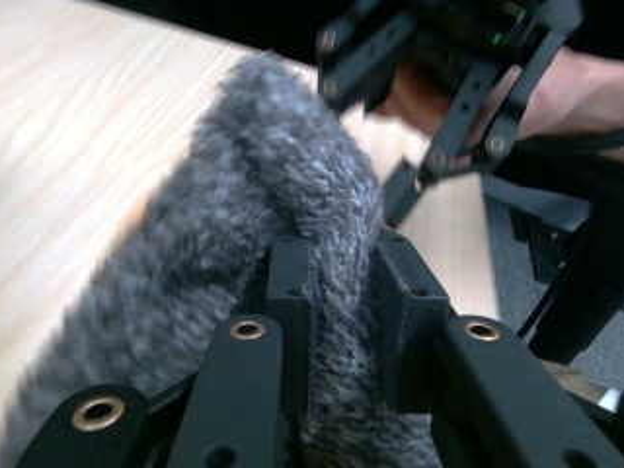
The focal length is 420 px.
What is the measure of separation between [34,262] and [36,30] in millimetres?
302

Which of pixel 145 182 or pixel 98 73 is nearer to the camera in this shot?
pixel 145 182

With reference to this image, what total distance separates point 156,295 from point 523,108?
0.14m

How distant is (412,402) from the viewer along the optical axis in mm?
78

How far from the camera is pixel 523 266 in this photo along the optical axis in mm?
1344

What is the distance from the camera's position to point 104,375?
9.1 cm

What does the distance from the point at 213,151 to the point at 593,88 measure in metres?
0.29

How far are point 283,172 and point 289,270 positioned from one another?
0.02 meters

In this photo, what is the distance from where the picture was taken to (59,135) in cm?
31.0

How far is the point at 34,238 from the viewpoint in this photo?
0.798ft

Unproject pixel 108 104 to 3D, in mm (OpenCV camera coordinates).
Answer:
(-172, -109, 350)

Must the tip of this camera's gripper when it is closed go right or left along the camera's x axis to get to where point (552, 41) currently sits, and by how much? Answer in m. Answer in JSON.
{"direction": "right", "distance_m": 0.081}

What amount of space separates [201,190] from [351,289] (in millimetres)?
39

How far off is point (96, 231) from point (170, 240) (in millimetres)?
196

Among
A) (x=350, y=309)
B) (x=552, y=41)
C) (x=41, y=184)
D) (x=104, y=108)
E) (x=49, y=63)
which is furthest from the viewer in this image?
(x=49, y=63)

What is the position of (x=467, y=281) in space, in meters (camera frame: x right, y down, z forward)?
(0.109, 0.034, 0.300)

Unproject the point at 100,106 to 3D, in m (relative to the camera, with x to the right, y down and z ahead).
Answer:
(-0.176, -0.106, 0.345)

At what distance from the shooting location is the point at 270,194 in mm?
93

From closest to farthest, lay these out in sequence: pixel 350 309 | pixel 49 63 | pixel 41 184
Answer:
1. pixel 350 309
2. pixel 41 184
3. pixel 49 63

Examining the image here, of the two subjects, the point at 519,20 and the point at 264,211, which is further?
the point at 519,20

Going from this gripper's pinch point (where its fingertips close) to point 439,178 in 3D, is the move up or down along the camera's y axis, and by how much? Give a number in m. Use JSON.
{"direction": "up", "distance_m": 0.029}

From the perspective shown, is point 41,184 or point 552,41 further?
point 41,184

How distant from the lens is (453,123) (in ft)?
0.50

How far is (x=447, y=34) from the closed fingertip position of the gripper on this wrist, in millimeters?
115

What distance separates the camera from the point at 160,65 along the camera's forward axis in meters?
0.41

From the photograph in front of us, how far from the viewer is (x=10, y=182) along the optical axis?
0.882ft

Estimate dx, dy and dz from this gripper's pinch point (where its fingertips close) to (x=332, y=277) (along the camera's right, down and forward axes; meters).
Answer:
(-0.002, 0.002, -0.025)
